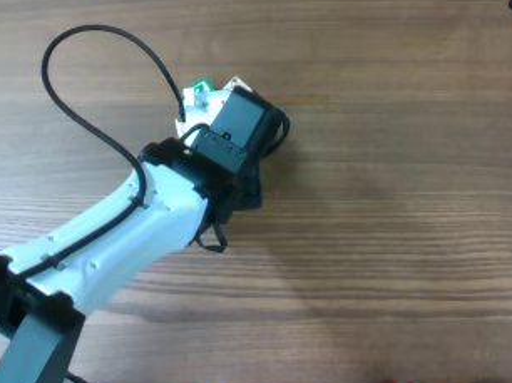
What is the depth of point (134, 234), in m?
0.531
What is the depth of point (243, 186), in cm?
81.0
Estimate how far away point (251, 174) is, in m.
0.810
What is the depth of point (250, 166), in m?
0.810
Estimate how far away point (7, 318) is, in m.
0.474
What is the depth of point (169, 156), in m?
0.626
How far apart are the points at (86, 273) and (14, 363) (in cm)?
7.1
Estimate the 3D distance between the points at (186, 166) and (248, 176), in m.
0.192
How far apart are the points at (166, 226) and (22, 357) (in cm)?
15.9
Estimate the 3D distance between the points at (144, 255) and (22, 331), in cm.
13.3
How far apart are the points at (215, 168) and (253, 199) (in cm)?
18.0
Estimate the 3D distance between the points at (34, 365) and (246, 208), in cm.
39.8
